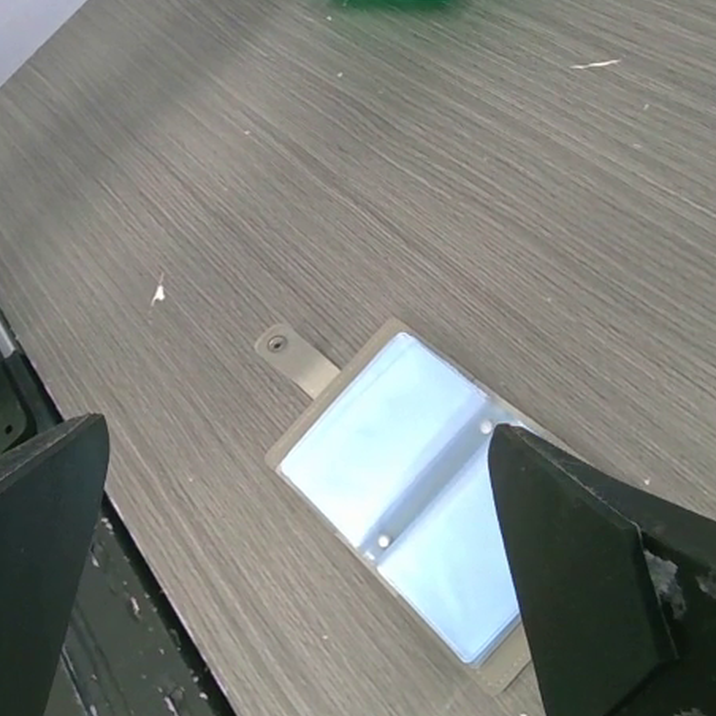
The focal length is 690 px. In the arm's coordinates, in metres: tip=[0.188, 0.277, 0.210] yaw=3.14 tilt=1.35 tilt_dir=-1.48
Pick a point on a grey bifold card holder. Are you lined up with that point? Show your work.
Grey bifold card holder: at (382, 452)
Where the gripper would land, going straight down: (461, 567)
Offset right in the image ≈ -0.032 m
Offset up in the image ≈ 0.056 m
Image right, in the arm's axes = (cos(yaw), sin(yaw)) = (cos(3.14), sin(3.14)) = (-1.000, 0.002)
Image up, in the arm's axes = (-sin(yaw), cos(yaw)) = (-0.002, -1.000)
Move = offset right * image right + offset up * image up = -0.032 * (-1.000, 0.002) + 0.056 * (-0.002, -1.000) = (0.032, -0.056) m
New position = tip + move = (0.188, 0.277) + (0.032, -0.056) = (0.220, 0.221) m
Length of the move = sqrt(0.032^2 + (-0.056)^2) = 0.064 m
Lined up (within 0.02 m)? 0.064 >= 0.02, so no
